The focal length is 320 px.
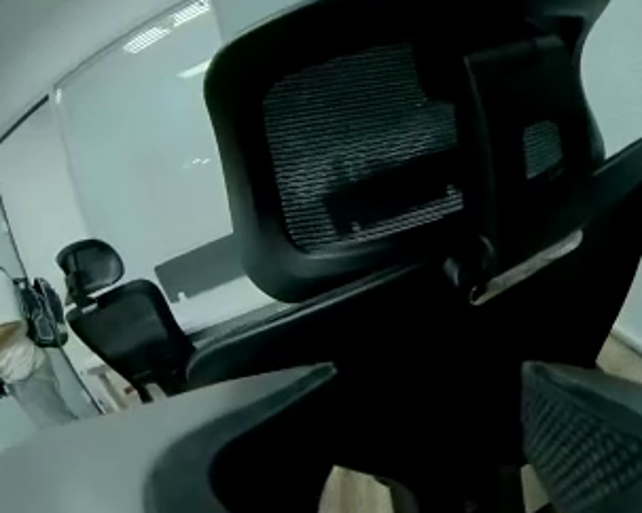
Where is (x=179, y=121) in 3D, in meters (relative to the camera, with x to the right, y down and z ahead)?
(-0.842, -0.726, 1.777)

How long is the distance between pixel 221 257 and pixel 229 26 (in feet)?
4.256

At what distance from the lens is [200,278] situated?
78.24 inches

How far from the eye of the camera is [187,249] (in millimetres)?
1966

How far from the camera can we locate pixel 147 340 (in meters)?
1.239

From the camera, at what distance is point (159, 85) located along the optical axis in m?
1.745

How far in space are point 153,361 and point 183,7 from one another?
184.8 centimetres

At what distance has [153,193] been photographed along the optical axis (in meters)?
1.914

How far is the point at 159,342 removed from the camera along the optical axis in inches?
48.94

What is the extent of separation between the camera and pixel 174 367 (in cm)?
131.2

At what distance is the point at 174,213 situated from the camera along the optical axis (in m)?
1.921

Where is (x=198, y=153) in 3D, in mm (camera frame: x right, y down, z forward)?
(-711, -552, 1807)

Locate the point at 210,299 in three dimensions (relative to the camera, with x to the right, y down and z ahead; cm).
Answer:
(-66.0, 26.1, 200.6)

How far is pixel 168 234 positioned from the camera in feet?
6.443
